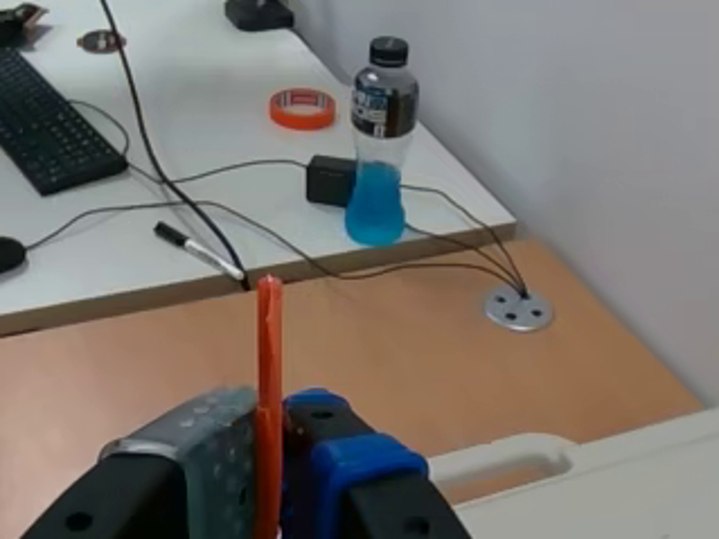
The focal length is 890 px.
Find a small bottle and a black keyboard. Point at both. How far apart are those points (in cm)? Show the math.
Small bottle: pixel (388, 93), depth ≈ 87.8 cm
Black keyboard: pixel (59, 149), depth ≈ 107.4 cm
Gap across the image ≈ 39.6 cm
Depth gap = 107.4 − 87.8 = 19.6 cm
Total distance = √(gap across the image² + depth gap²) = √(39.6² + 19.6²) = 44.2 cm
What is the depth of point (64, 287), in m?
0.901
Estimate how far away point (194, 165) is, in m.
1.091
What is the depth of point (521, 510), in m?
0.460
